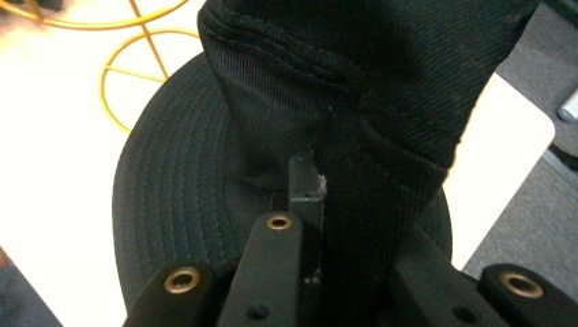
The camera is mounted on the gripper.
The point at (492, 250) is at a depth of 101.6 cm.
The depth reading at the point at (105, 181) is 33.0 cm.
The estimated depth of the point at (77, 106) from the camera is 35.1 cm.
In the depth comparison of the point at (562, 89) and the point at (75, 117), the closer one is the point at (75, 117).
